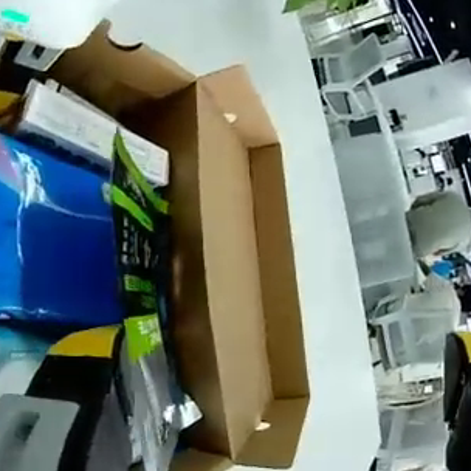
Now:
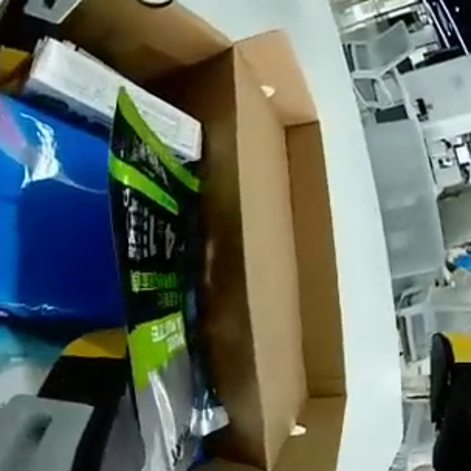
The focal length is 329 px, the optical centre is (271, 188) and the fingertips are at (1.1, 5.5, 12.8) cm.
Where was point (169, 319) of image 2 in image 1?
[149, 318]
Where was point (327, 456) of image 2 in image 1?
[287, 446]
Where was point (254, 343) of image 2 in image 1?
[216, 347]
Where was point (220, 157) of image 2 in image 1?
[184, 181]
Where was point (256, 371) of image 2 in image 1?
[218, 370]
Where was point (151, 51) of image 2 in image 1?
[123, 87]
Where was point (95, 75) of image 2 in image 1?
[77, 114]
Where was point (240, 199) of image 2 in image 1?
[201, 218]
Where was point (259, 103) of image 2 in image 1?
[222, 128]
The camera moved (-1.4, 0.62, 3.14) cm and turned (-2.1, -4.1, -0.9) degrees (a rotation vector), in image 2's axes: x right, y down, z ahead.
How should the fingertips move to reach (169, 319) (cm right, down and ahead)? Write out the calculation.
Same point in image 1: (149, 318)
Lens distortion: too large to triangulate
Depth by eye ~ 13.7 cm
Right of the camera ~ -4.6 cm
Down from the camera ~ 6.0 cm
From the fingertips = (right, down, depth) - fingertips = (-4.6, 6.0, 13.7) - (1.1, 5.5, 12.8) = (-5.7, 0.5, 0.9) cm
Between the fingers? no
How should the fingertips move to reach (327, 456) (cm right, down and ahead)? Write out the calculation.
Same point in image 1: (287, 446)
Lens distortion: too large to triangulate
Depth by eye ~ 16.9 cm
Right of the camera ~ 3.9 cm
Down from the camera ~ 18.6 cm
From the fingertips = (right, down, depth) - fingertips = (3.9, 18.6, 16.9) - (1.1, 5.5, 12.8) = (2.8, 13.1, 4.1) cm
Between the fingers? no
